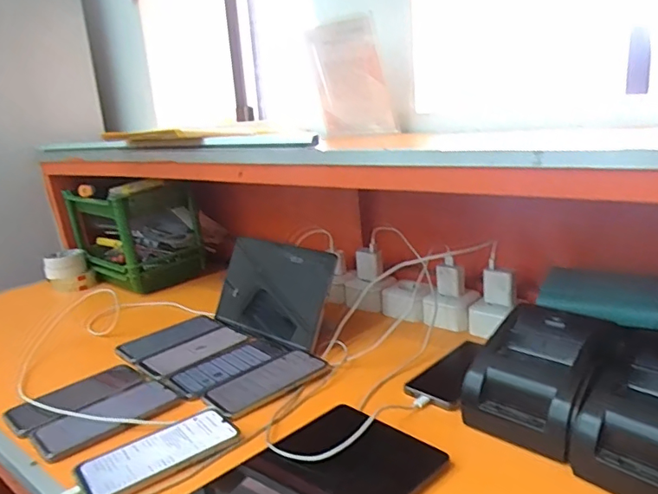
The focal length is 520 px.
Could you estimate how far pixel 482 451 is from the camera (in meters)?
0.561

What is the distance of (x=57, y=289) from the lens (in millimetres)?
1317

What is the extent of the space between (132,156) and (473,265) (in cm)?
74.2

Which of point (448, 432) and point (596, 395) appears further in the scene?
point (448, 432)

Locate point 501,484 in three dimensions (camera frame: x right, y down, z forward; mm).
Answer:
(173, 237, 520)

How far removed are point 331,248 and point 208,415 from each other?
1.539 feet

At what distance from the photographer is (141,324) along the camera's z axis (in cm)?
100.5

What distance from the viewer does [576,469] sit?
20.48 inches

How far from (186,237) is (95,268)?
0.252m

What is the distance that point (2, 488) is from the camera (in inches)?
51.76

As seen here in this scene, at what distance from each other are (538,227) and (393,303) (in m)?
0.285

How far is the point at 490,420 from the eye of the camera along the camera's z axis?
0.589 metres

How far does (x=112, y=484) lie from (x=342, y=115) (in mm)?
718

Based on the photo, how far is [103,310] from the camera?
956mm

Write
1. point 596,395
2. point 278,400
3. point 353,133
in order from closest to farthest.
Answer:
1. point 596,395
2. point 278,400
3. point 353,133

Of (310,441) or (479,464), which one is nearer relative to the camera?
(479,464)

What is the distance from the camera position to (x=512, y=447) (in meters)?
0.567

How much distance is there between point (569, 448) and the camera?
1.729ft

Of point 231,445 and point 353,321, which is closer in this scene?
point 231,445

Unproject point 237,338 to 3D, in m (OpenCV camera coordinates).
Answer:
(-0.154, 0.154, 0.875)

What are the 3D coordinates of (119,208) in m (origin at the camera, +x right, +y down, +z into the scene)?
(-0.435, -0.080, 1.082)

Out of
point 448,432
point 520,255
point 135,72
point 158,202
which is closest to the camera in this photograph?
point 448,432

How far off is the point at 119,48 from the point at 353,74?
95.0 cm
